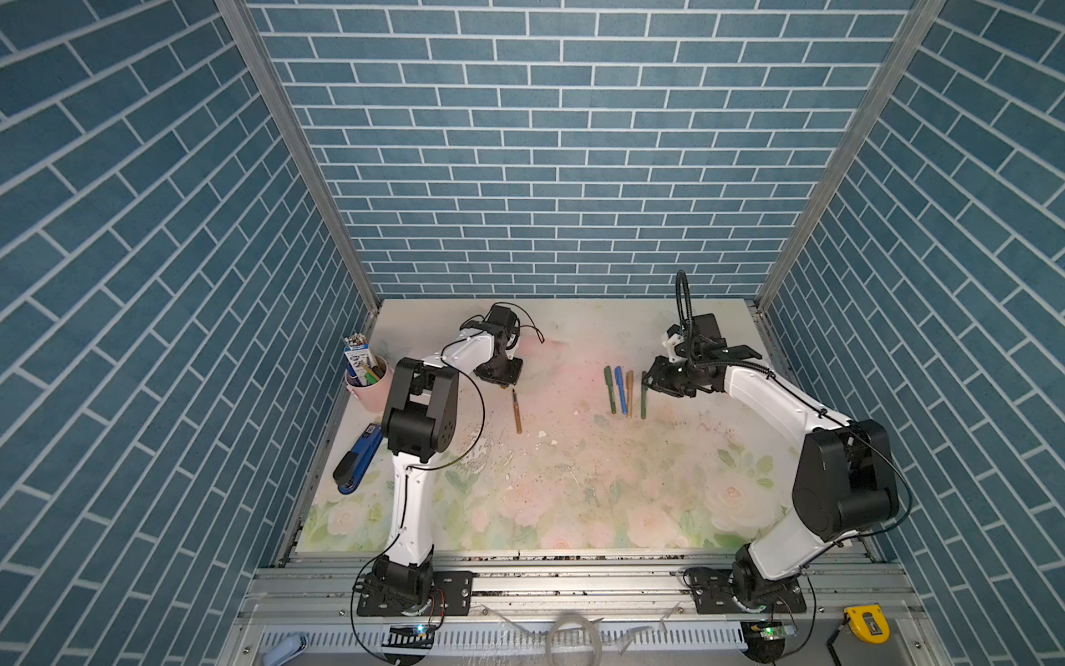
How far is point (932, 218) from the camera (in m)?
0.72
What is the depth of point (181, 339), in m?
0.62
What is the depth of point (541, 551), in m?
0.81
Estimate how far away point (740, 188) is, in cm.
99.0
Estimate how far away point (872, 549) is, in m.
0.85
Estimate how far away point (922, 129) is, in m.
0.74
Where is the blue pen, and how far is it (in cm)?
(618, 373), 106.8 cm
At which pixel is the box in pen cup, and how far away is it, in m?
(356, 348), 0.870 m
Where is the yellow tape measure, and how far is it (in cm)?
(869, 622), 70.6 cm
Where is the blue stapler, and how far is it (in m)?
(348, 473), 0.856 m
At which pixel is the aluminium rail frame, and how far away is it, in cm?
(531, 607), 74.4 cm
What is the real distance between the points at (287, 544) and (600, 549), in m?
0.65
